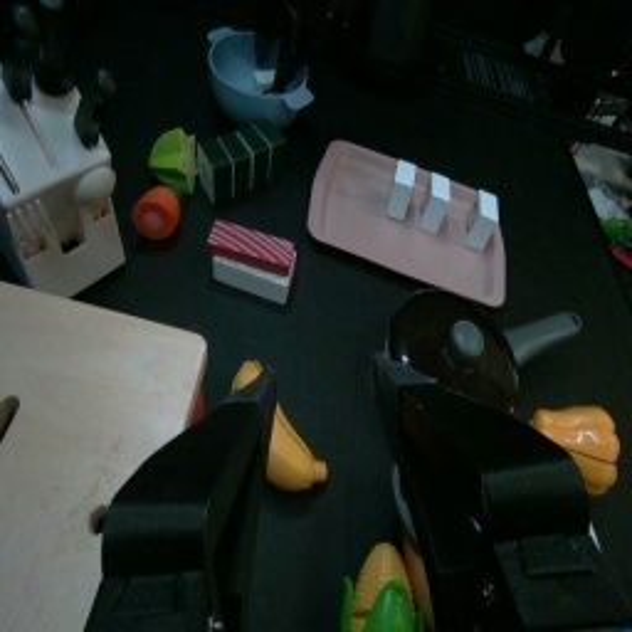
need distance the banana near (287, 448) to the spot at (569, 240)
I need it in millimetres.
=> 494
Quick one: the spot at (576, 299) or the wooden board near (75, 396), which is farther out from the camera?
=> spot at (576, 299)
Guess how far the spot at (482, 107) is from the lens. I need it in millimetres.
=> 699
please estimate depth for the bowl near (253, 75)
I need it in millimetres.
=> 585
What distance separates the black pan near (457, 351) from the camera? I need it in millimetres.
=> 330
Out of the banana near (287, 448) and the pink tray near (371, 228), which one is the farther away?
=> pink tray
